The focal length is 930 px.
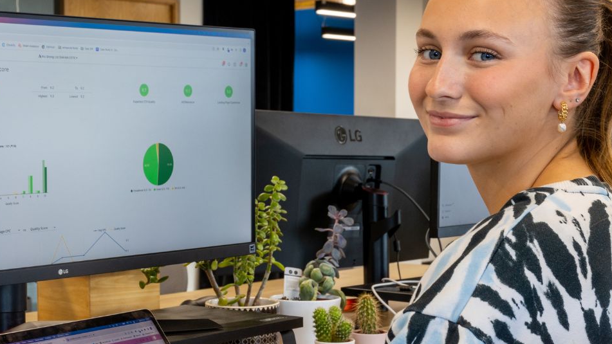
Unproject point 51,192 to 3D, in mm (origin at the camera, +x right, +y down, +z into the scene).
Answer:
(-346, 28, 1242)

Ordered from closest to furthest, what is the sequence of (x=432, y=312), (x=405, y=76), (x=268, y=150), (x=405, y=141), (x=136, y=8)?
1. (x=432, y=312)
2. (x=268, y=150)
3. (x=405, y=141)
4. (x=136, y=8)
5. (x=405, y=76)

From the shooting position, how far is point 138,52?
1352 mm

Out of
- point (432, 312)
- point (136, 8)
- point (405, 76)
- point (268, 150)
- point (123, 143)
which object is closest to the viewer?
point (432, 312)

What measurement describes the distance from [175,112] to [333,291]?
21.6 inches

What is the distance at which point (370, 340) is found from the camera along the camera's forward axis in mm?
1695

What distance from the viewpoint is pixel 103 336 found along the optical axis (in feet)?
3.91

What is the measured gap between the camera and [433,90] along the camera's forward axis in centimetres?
100

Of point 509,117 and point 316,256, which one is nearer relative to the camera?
point 509,117

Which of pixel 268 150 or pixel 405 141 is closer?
pixel 268 150

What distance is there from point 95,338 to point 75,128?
296 millimetres

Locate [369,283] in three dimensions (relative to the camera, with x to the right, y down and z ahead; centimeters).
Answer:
(16, 27, 229)

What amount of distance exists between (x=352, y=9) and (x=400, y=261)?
854cm

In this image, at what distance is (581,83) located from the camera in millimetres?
1032

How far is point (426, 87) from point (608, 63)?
0.23 m

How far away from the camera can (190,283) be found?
2682 mm

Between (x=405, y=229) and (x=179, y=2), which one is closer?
(x=405, y=229)

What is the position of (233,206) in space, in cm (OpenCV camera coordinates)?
(-12, 6, 151)

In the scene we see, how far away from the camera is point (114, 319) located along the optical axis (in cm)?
122

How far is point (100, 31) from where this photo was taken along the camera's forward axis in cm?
131

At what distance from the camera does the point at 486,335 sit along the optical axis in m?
0.81

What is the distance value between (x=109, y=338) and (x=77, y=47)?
40 centimetres

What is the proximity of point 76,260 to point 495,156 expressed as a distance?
605 millimetres
